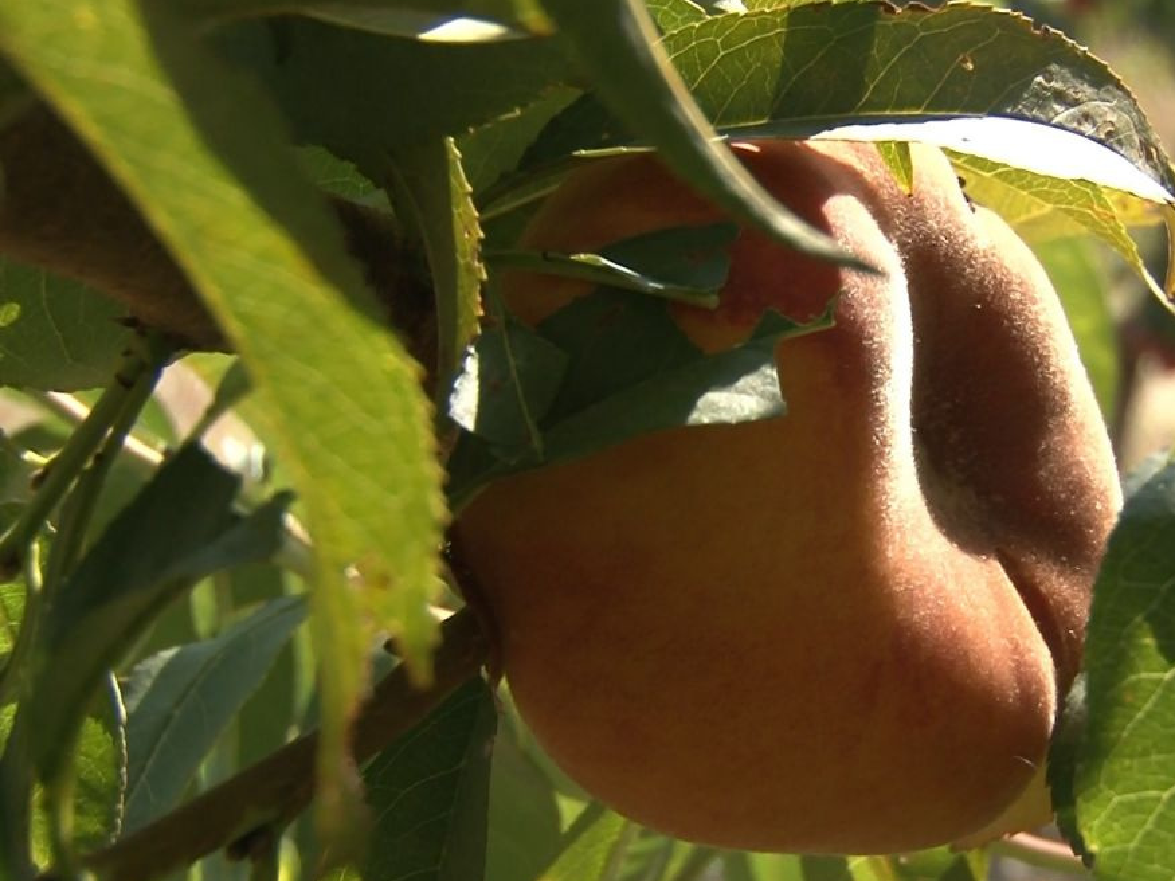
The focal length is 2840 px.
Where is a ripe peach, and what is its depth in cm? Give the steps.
Location: (815, 529)
Opposite edges: (712, 844), (933, 152)
Apparent size = sqrt((933 - 712)^2 + (844 - 152)^2) = 726 px
True size: about 8.3 cm
Distance from the camera = focal length * true size / apparent size = 2840 * 8.3 / 726 = 32.5 cm
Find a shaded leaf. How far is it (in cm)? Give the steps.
Location: (642, 403)
Opposite edges: (449, 476), (827, 324)
Apparent size = sqrt((827 - 449)^2 + (476 - 324)^2) = 407 px
True size: about 4.4 cm
Distance from the camera = focal length * true size / apparent size = 2840 * 4.4 / 407 = 30.7 cm
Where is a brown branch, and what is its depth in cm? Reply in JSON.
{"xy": [251, 794], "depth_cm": 30.1}
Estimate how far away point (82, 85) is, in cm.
21.9
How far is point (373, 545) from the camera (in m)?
0.231
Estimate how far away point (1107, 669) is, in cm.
30.6
